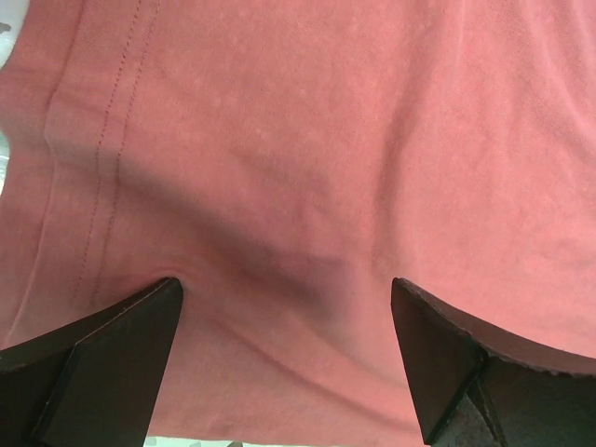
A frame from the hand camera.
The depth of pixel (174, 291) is 14.1cm.
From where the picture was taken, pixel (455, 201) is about 19.3cm away.
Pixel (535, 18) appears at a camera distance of 18.0cm.
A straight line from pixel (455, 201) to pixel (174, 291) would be 14.6cm long.
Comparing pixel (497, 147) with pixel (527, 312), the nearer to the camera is pixel (497, 147).
